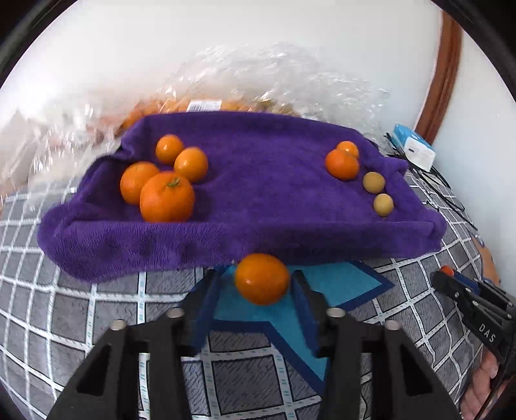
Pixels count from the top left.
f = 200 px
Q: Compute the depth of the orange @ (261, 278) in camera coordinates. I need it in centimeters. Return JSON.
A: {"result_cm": 10.1}
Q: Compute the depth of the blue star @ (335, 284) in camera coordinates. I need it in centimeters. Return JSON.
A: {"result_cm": 13.1}
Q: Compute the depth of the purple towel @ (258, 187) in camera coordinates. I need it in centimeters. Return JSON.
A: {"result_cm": 18.3}
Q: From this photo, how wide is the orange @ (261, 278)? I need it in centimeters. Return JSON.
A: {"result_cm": 3.1}
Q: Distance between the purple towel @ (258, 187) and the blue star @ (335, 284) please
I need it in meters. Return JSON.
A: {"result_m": 0.108}
